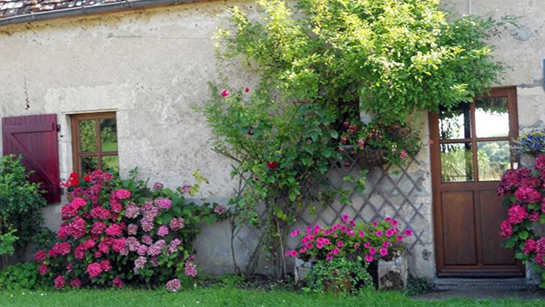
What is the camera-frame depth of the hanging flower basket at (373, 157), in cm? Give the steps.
Edges: (356, 157), (385, 157)
Real size across the view ≈ 29.3 cm
Size in the image = 385 - 356 = 29 px
Focal length ≈ 640 px
Distance from the camera = focal length × real size / size in the image = 640 × 29.3 / 29 = 646.6 cm
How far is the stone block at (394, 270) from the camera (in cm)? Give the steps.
Edges: (401, 254), (401, 289)
Real size across the view ≈ 33.1 cm
Size in the image = 289 - 254 = 35 px
Distance from the camera = focal length × real size / size in the image = 640 × 33.1 / 35 = 605.3 cm
